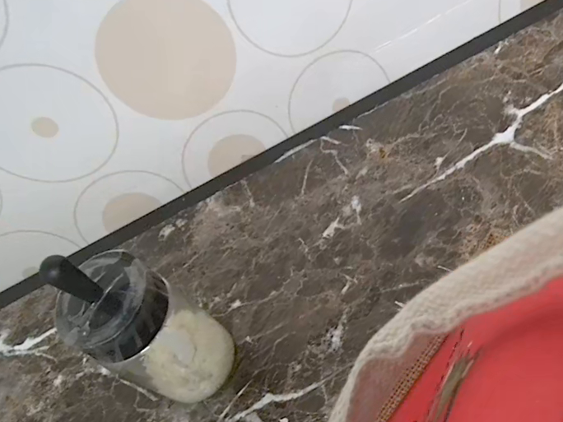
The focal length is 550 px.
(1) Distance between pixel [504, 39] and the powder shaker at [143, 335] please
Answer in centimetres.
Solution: around 38.4 centimetres
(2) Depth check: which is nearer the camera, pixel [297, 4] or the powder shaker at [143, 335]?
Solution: the powder shaker at [143, 335]
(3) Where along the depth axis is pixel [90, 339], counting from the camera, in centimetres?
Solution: around 35.6 centimetres
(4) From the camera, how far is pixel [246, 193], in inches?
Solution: around 20.6 inches
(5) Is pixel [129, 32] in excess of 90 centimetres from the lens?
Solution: no
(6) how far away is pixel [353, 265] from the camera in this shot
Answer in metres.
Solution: around 0.436 metres
